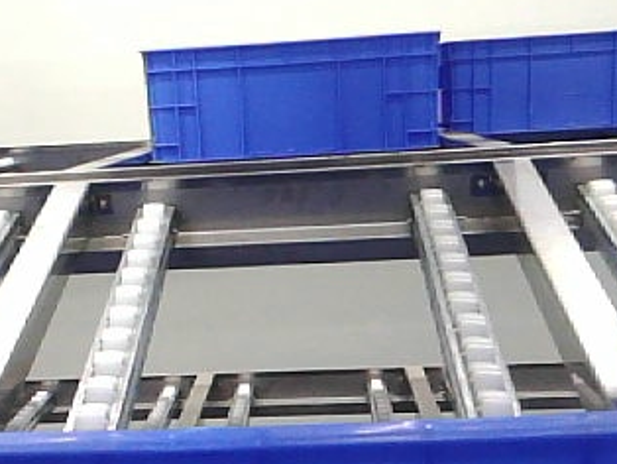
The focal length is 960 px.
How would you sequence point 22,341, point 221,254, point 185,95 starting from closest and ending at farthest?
point 22,341
point 221,254
point 185,95

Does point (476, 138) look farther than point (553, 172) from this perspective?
Yes

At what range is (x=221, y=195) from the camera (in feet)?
3.319

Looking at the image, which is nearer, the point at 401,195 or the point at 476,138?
the point at 401,195

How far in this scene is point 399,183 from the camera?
101.1 cm

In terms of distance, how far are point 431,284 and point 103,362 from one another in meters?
0.294

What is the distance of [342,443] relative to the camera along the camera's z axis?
0.393 metres

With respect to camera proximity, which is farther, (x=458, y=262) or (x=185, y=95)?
(x=185, y=95)

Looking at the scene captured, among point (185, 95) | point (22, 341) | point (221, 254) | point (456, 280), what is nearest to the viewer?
point (22, 341)

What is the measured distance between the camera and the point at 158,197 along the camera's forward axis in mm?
1009

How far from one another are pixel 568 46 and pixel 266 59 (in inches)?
21.32

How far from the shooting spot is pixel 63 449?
394mm

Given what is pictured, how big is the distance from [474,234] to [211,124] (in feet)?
1.576

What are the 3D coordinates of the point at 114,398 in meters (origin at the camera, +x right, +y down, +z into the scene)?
(-0.141, 0.121, 0.688)

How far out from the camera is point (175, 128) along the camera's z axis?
1.333m

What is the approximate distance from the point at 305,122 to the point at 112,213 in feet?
1.323

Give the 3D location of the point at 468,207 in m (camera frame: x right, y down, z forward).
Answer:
(0.165, -0.025, 1.014)

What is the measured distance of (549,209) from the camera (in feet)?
2.923

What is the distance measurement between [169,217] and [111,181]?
0.079 m

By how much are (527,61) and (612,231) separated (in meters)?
0.716

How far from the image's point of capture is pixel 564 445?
39.4 cm

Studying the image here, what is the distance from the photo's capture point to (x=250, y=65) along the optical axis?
131.3 cm

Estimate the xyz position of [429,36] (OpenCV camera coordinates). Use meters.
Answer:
(0.158, -0.257, 1.311)
